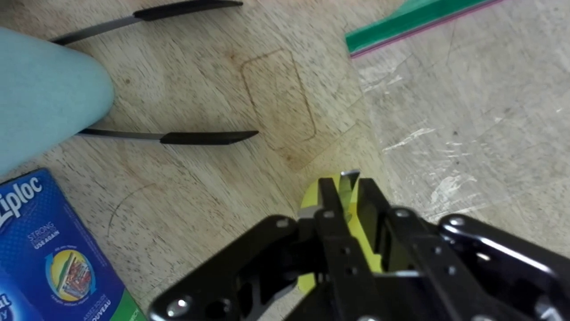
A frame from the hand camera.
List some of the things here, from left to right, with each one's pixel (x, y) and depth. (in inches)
- light blue case: [50, 92], 6.6 in
- blue Ziploc box: [52, 268], 9.3 in
- black eyeglasses: [238, 137], 9.3 in
- clear plastic zip bag: [471, 111], 9.9 in

